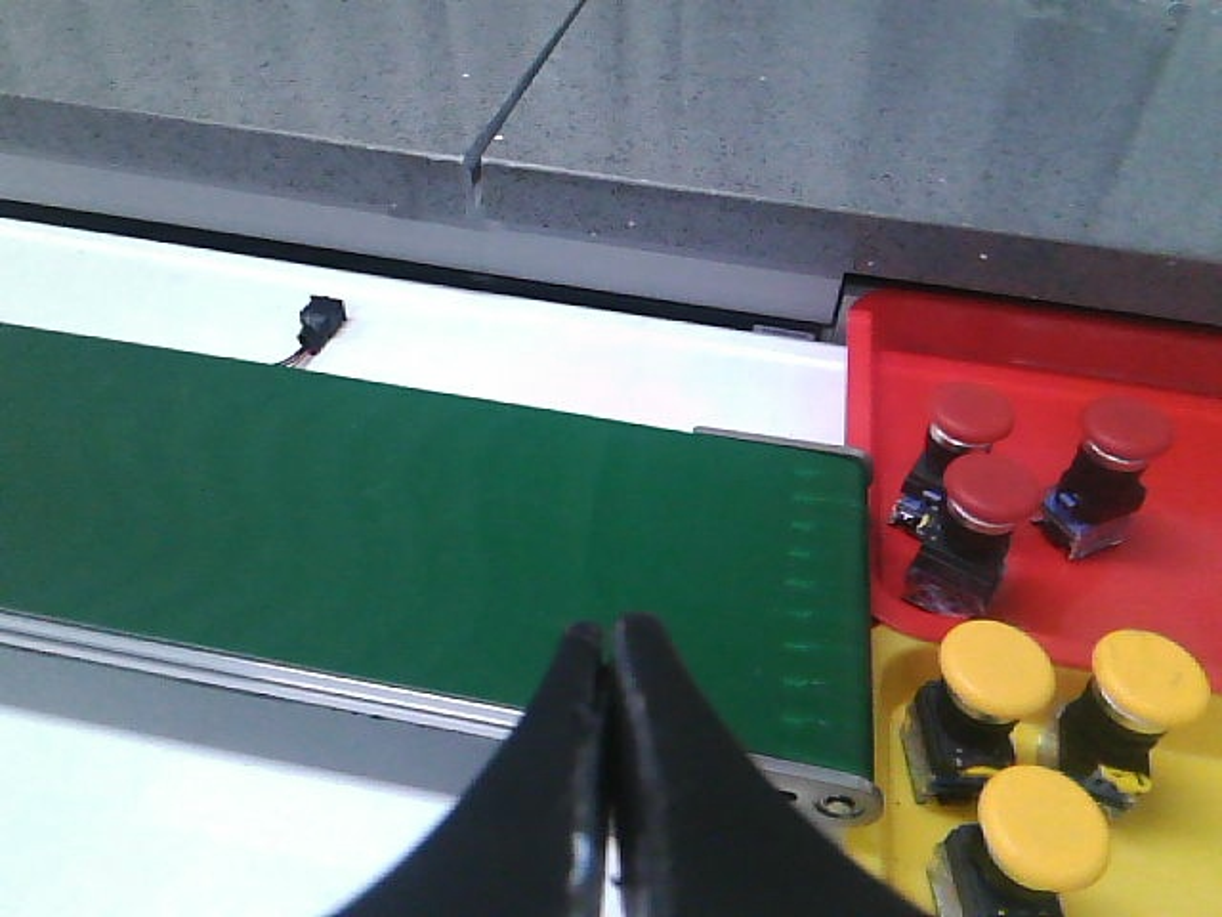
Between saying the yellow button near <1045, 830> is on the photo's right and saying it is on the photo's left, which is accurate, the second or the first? the first
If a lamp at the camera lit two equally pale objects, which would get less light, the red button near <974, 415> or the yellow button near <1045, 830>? the red button
